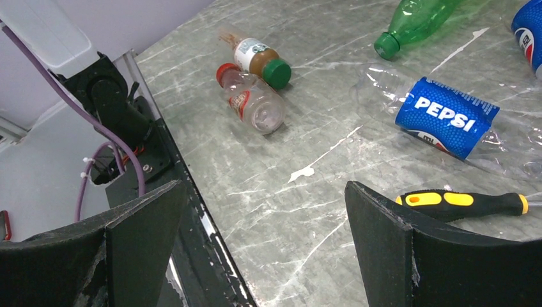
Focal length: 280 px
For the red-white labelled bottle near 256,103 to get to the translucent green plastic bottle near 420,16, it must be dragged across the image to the right.
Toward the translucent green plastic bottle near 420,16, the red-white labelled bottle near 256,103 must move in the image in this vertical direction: up.
